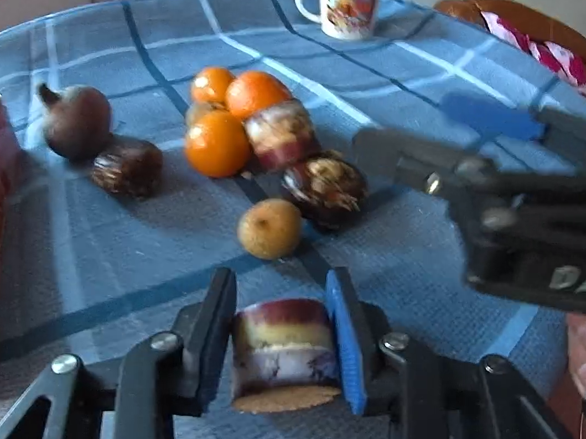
If the small brown fruit at [269, 228] should be pushed away from the dark wrinkled fruit at [128, 166], do the fingers go on its left or right side in the camera image?
Answer:
left
Which way would a fan aimed from the dark wrinkled fruit at [128, 166] at the small brown fruit at [269, 228] push the air, left or right as seen by the camera?
Answer:
right
